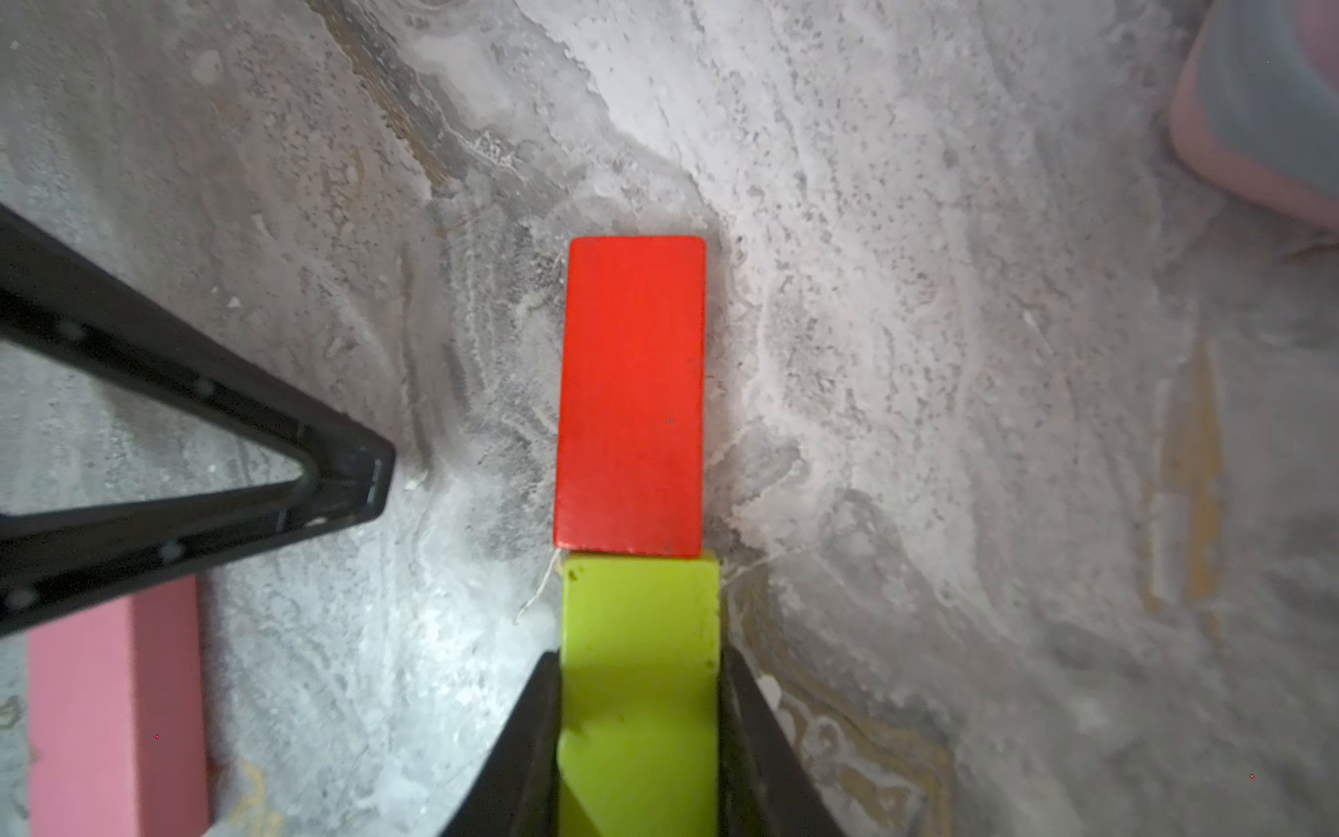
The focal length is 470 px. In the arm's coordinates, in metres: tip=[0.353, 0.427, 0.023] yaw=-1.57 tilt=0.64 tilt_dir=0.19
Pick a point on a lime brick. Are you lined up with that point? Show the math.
Lime brick: at (637, 616)
Where the gripper would land if it went straight down: (646, 680)
Error right in the picture ≈ 0.000 m
Error up in the picture ≈ 0.014 m
Picture right, in the arm's axes = (cos(yaw), sin(yaw)) = (cos(-1.57), sin(-1.57)) = (0.001, -1.000)
Picture up, in the arm's axes = (-sin(yaw), cos(yaw)) = (1.000, 0.001)
Move = error right × picture right + error up × picture up = 0.000 × (0.001, -1.000) + 0.014 × (1.000, 0.001) = (0.014, 0.000) m
Goal = tip + move = (0.353, 0.427) + (0.014, 0.000) = (0.367, 0.427) m
Distance to move = √(0.014² + 0.000²) = 0.014 m
Lined up (within 0.02 m)? 0.014 < 0.02, so yes
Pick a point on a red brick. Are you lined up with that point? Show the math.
Red brick: at (632, 391)
Where the gripper would land if it went straight down: (646, 680)
Error right in the picture ≈ -0.002 m
Error up in the picture ≈ 0.053 m
Picture right, in the arm's axes = (cos(yaw), sin(yaw)) = (cos(-1.57), sin(-1.57)) = (0.001, -1.000)
Picture up, in the arm's axes = (-sin(yaw), cos(yaw)) = (1.000, 0.001)
Move = error right × picture right + error up × picture up = -0.002 × (0.001, -1.000) + 0.053 × (1.000, 0.001) = (0.053, 0.002) m
Goal = tip + move = (0.353, 0.427) + (0.053, 0.002) = (0.406, 0.429) m
Distance to move = √(0.053² + 0.002²) = 0.053 m
Lined up (within 0.02 m)? 0.053 ≥ 0.02, so no
